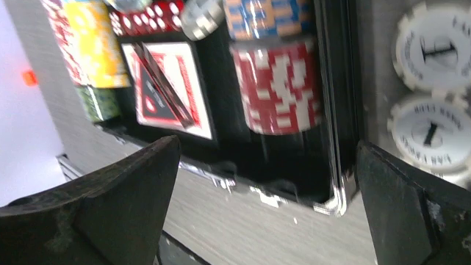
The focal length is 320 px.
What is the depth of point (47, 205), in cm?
6.8
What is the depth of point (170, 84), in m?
0.223
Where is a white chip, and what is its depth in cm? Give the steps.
Pixel: (445, 51)
Edge pixels: (446, 2), (446, 94)
Size in pixels = 94 − 2 = 92 px
Actual size ≈ 3.6 cm
Distance from the camera = focal length × actual size / size in pixels = 320 × 3.6 / 92 = 12.5 cm
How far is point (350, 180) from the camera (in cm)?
15.1
